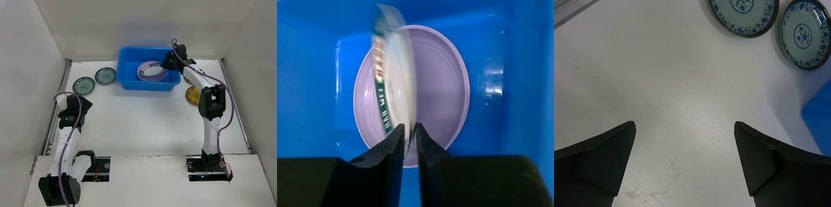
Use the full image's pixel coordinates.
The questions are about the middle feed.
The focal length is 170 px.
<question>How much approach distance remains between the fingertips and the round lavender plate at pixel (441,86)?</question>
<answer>88 millimeters or so.</answer>
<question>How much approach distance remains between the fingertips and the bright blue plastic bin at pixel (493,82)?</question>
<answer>85 millimeters or so.</answer>
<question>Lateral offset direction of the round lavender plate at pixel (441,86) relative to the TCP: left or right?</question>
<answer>I'm going with right.</answer>
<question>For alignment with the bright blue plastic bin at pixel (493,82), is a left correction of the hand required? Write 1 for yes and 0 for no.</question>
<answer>0</answer>
